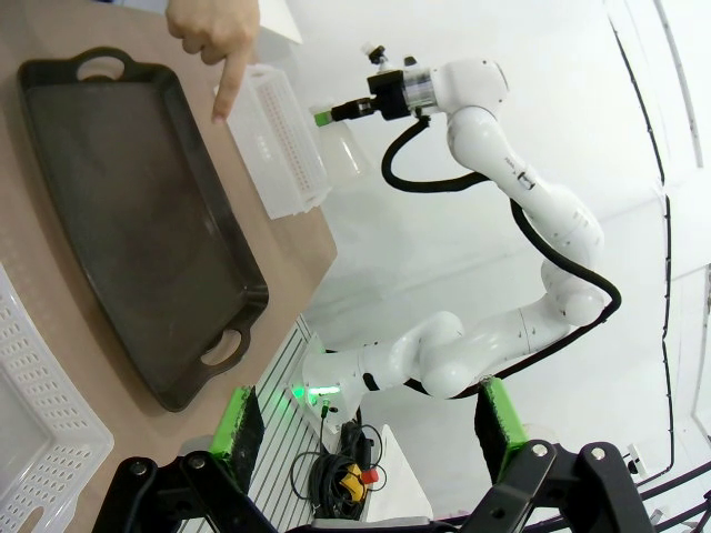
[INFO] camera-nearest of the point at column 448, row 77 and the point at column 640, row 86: The point at column 448, row 77.
